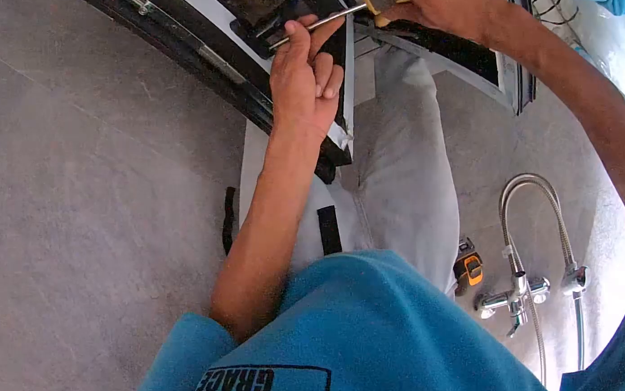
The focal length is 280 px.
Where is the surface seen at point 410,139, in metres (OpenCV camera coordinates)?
(0.161, -0.094, 0.428)

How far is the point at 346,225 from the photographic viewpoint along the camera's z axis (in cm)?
38.6

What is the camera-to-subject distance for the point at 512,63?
0.904 ft

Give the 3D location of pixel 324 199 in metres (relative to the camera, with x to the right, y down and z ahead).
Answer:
(0.017, 0.005, 0.403)

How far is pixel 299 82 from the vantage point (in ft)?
0.80

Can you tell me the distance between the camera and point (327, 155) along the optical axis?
407 mm

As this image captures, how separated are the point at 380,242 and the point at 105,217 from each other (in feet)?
1.18

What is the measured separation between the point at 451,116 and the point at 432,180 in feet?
1.60

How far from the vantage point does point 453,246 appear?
0.37m

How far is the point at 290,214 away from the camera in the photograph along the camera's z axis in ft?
0.90

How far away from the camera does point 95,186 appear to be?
256 millimetres

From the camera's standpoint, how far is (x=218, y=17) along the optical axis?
0.23 meters

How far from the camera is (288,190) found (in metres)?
0.27

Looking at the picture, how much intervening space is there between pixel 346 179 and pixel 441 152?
0.17m

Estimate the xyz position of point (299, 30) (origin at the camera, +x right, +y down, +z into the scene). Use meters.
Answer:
(-0.010, -0.165, 0.238)
